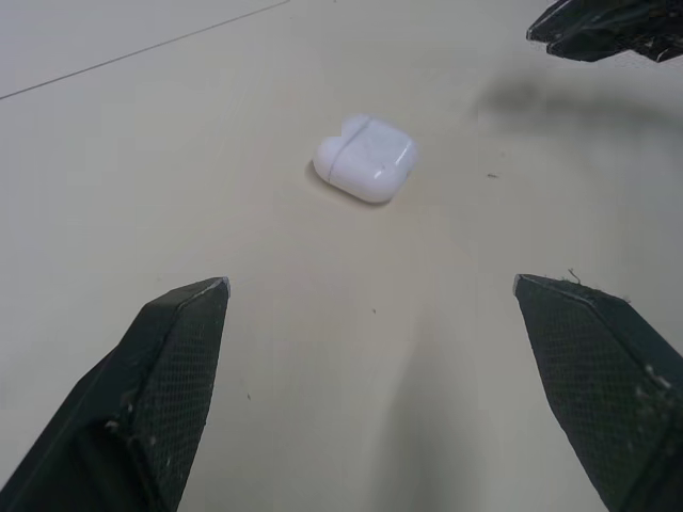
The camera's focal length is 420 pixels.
Operator: Let me know the depth of the surface at <406, 452>.
Options: 284 millimeters | 131 millimeters
Robot: 131 millimeters
Operator: depth from camera for the surface at <398, 387>
Options: 145 millimeters | 100 millimeters | 209 millimeters
Robot: 145 millimeters
Operator: Quick check: how far is the surface at <406, 452> from the surface at <439, 491>?
Robot: 14 millimeters
Operator: Give the depth of the surface at <299, 184> relative to the camera.
Options: 438 millimeters | 97 millimeters | 46 millimeters | 206 millimeters
Robot: 206 millimeters
Operator: What distance is the surface at <387, 157> from the camera at?
Options: 208 millimeters | 748 millimeters | 488 millimeters | 318 millimeters
Robot: 208 millimeters
Operator: The surface at <343, 194> vs the surface at <641, 414>: is the first one farther from the camera?
Options: Yes | No
Robot: Yes
